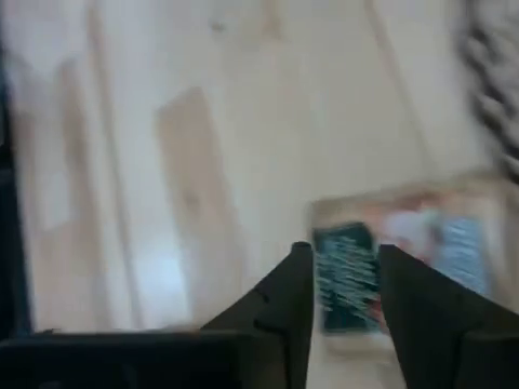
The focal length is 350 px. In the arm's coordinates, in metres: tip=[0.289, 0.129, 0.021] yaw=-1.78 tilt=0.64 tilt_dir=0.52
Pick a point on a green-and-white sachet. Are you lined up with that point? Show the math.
Green-and-white sachet: at (345, 275)
Where the gripper would land if lowered vertically: (377, 251)
Error right in the image ≈ -0.013 m
Error up in the image ≈ -0.010 m
Image right, in the arm's axes = (cos(yaw), sin(yaw)) = (cos(-1.78), sin(-1.78)) = (-0.208, -0.978)
Image up, in the arm's axes = (-sin(yaw), cos(yaw)) = (0.978, -0.208)
Move = error right · image right + error up · image up = -0.013 · (-0.208, -0.978) + (-0.010) · (0.978, -0.208) = (-0.007, 0.015) m
New position = tip + move = (0.289, 0.129) + (-0.007, 0.015) = (0.282, 0.144) m
Distance to move = √((-0.007)² + 0.015²) = 0.017 m
Lined up (within 0.02 m)? 0.017 < 0.02, so yes
